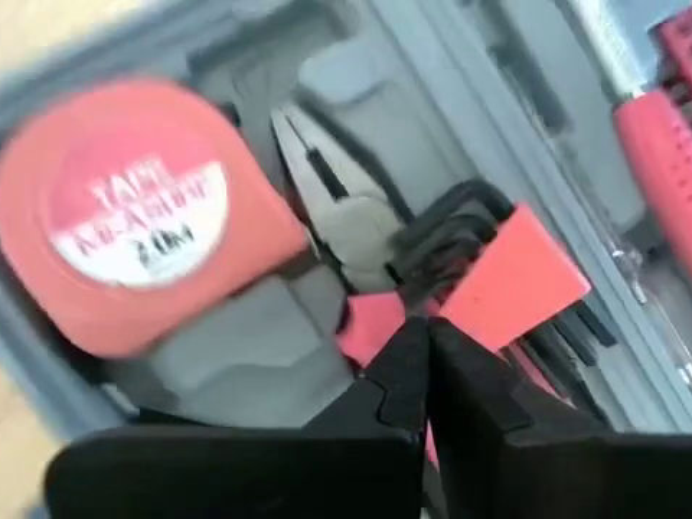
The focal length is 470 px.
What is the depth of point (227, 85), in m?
0.12
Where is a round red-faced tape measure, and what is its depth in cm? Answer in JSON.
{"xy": [144, 221], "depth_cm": 10.1}
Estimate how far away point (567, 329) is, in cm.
13.5
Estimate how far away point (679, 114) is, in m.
0.14
